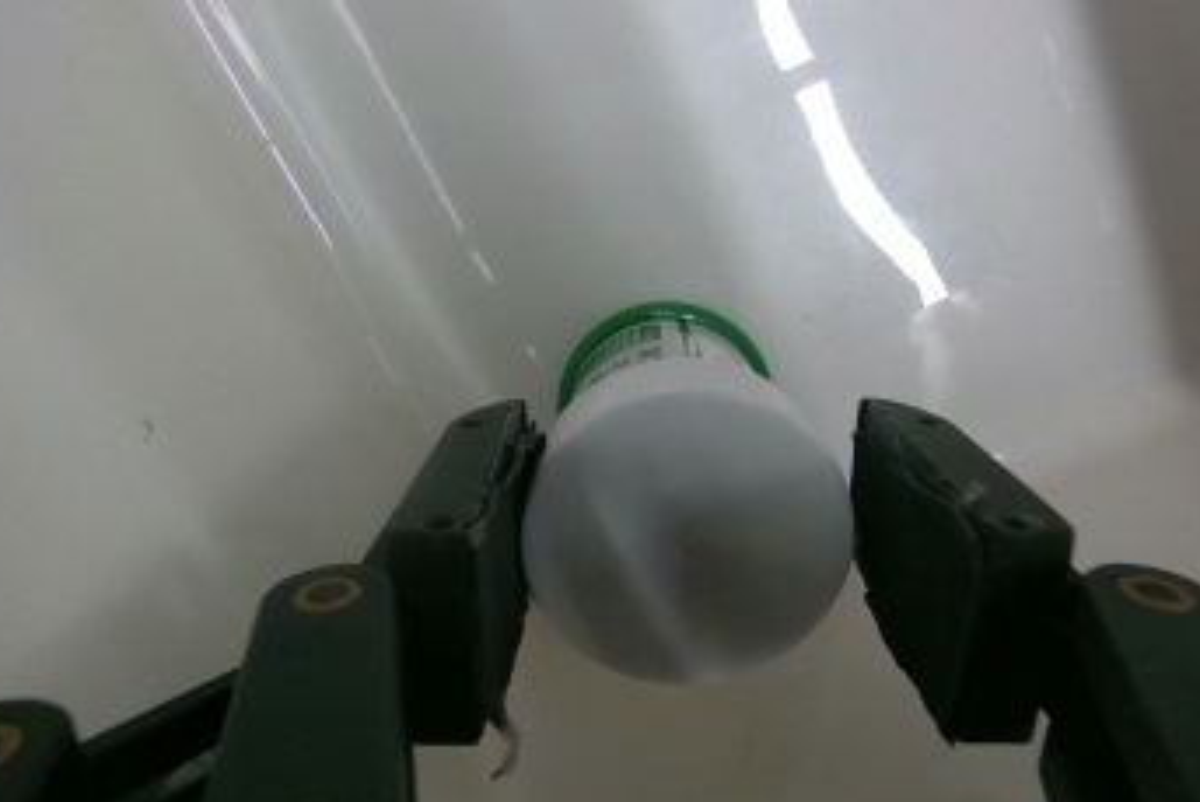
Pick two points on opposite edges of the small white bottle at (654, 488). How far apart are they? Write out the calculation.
Physical size ~ 3.6 cm
Edges: (544, 458), (851, 542)
Apparent size = sqrt((851 - 544)**2 + (542 - 458)**2) = 318 px
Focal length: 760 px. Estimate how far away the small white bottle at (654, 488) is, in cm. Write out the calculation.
Depth = focal length * physical size / apparent size = 760 * 3.6 / 318 = 8.6 cm
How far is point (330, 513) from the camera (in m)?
0.152
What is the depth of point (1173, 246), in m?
0.134
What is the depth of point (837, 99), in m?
0.125
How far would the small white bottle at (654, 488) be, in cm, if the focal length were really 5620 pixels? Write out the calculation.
Depth = focal length * physical size / apparent size = 5620 * 3.6 / 318 = 63.6 cm
